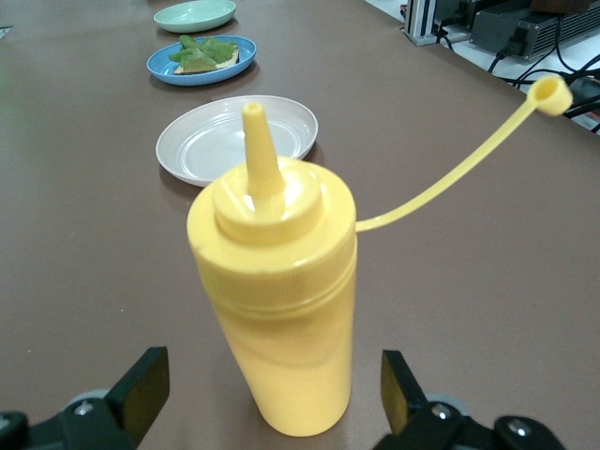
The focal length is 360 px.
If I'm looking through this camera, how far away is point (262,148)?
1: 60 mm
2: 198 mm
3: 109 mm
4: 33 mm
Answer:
3
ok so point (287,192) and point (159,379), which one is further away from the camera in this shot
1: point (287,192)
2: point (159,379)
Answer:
2
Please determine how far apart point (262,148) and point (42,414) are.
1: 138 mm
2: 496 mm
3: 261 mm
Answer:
3
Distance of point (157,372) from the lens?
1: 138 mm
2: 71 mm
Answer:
1
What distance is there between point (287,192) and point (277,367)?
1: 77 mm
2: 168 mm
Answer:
1
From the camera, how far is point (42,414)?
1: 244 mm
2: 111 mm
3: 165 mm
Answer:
1
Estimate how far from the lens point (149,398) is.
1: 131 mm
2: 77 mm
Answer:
1
